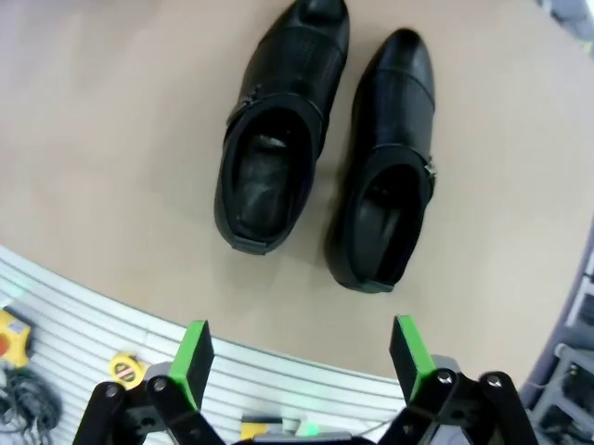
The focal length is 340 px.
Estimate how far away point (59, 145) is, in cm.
29.8
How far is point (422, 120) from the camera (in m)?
0.29
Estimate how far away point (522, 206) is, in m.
0.38
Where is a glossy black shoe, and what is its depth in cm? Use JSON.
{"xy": [386, 194], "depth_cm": 27.0}
